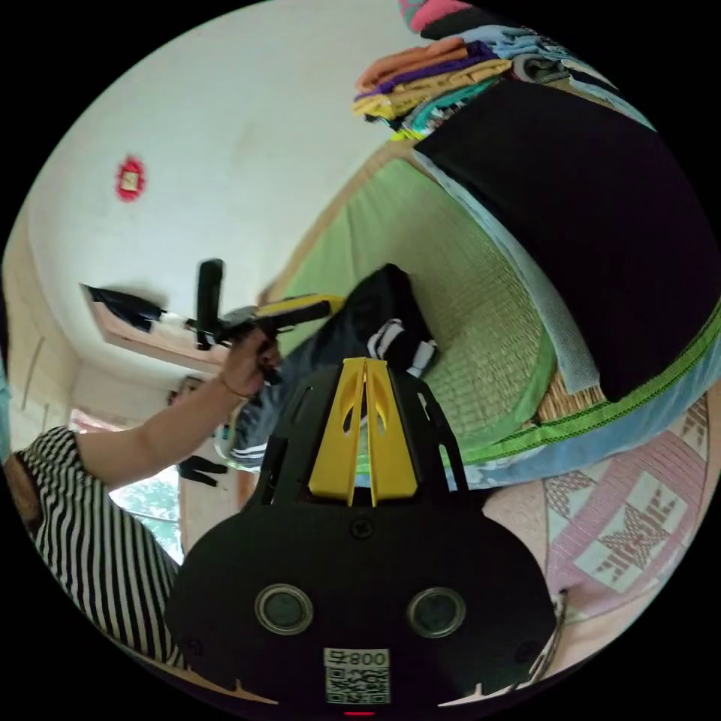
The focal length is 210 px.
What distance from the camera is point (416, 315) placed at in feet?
1.046

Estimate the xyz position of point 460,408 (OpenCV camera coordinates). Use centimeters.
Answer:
(11.7, 4.9, 24.3)

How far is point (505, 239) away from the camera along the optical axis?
0.213 meters

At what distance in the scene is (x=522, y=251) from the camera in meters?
0.191

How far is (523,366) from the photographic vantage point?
194mm

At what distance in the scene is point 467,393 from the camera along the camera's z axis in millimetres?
241

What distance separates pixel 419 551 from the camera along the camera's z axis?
40 millimetres

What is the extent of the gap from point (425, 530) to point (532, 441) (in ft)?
0.680

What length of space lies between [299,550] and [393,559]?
0.076ft

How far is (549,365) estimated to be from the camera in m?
0.172

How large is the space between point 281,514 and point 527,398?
0.237 metres

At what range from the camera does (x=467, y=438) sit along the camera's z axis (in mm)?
227

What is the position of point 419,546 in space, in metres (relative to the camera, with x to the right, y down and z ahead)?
(0.014, 0.044, 0.041)

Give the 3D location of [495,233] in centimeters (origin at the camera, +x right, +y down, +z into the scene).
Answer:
(18.5, -19.1, 23.1)

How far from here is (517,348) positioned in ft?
0.671
